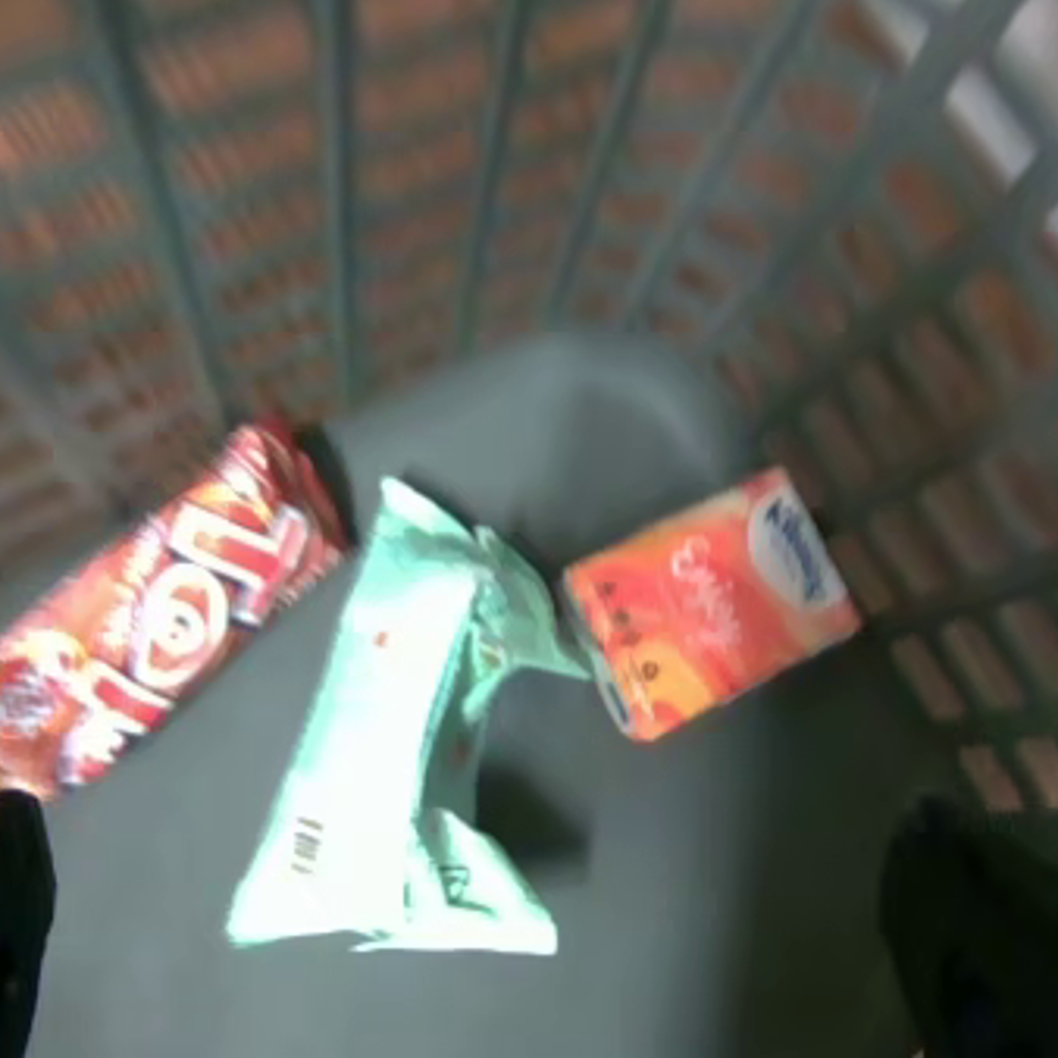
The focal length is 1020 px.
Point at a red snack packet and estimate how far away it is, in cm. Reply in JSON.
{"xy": [32, 718], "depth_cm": 26.1}
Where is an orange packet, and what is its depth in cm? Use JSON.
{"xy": [715, 599], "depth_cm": 27.8}
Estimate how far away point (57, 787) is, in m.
0.258
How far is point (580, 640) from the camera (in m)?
0.286
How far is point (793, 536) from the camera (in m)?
0.285
